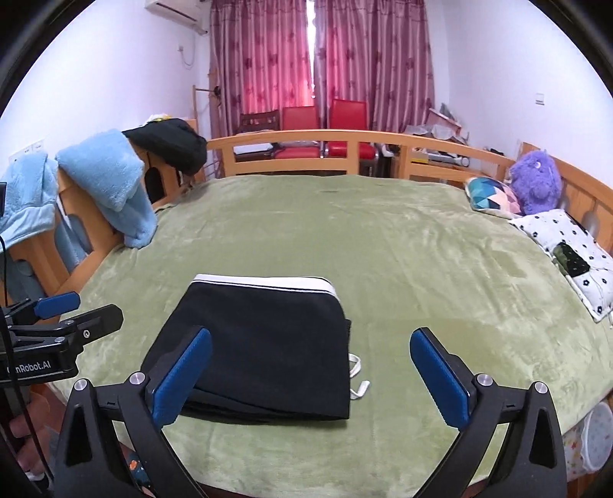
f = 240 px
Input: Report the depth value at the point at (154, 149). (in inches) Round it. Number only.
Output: 29
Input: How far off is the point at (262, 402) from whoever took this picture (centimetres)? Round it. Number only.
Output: 25
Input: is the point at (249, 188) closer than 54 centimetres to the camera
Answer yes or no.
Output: No.
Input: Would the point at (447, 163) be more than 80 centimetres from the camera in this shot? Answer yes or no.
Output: Yes.
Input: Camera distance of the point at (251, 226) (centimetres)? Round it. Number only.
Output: 76
